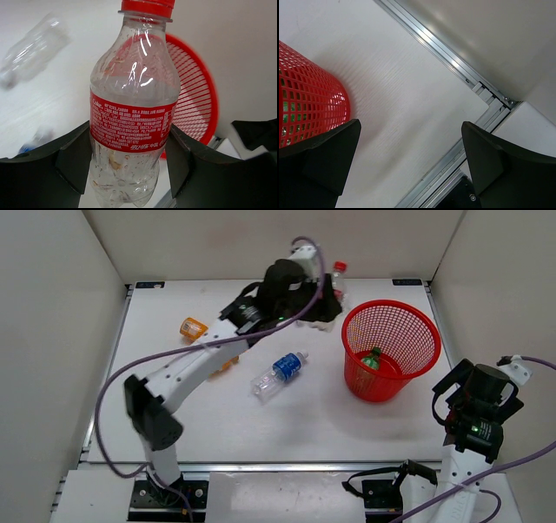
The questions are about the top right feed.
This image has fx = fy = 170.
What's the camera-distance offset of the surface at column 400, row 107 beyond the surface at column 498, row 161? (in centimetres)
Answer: about 26.0 cm
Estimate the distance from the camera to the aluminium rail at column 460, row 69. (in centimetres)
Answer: about 36.0 cm
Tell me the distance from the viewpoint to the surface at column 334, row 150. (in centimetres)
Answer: about 10.5 cm
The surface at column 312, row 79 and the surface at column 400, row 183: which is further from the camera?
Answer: the surface at column 400, row 183
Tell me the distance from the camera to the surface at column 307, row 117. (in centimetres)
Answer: about 17.6 cm
